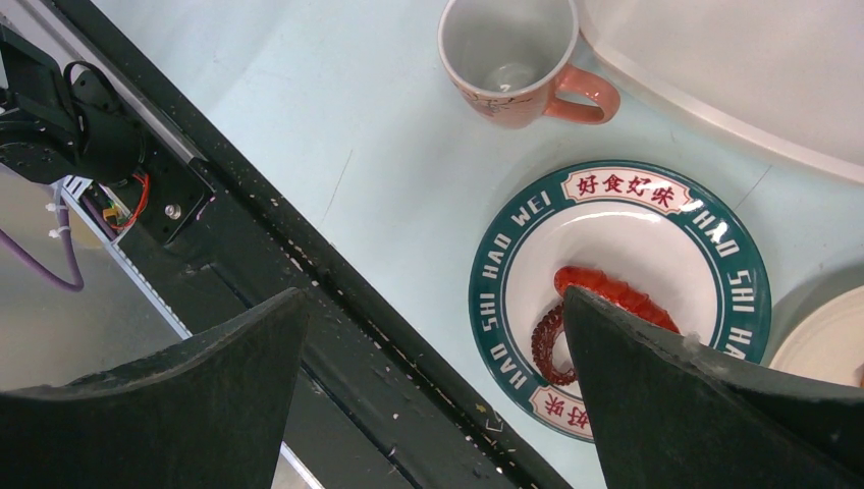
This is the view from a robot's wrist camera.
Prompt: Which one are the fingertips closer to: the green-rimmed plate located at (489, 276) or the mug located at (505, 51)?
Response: green-rimmed plate

